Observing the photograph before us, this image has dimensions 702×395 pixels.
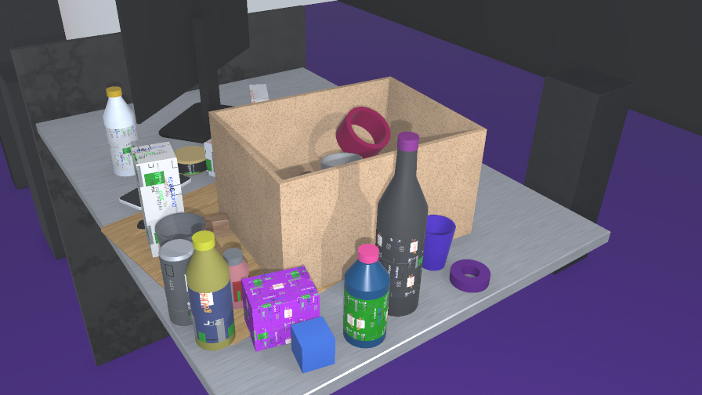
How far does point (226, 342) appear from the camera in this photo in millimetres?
903

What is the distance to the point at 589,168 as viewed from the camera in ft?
7.433

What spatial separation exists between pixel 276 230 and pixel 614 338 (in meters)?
1.691

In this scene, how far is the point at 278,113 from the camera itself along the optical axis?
3.841ft

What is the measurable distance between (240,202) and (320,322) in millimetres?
298

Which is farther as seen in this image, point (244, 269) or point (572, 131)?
point (572, 131)

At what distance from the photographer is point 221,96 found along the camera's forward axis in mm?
1748

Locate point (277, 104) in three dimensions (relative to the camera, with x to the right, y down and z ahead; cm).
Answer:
(-14.0, -17.7, 116.1)

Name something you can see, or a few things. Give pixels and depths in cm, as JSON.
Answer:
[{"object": "box", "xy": [278, 305], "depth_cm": 86.9}, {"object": "bottle", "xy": [210, 294], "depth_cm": 84.4}]

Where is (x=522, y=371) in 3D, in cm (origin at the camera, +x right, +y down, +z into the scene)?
(57.7, 58.2, 203.8)

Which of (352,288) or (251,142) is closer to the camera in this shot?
(352,288)

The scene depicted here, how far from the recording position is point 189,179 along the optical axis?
1.321m

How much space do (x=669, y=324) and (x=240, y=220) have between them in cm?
184.5

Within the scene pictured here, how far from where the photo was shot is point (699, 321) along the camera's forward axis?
7.437ft

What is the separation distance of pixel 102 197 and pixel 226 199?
0.994 ft

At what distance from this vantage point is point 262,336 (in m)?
0.888

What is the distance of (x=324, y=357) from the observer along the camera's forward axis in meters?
0.871

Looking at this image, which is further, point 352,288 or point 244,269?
point 244,269
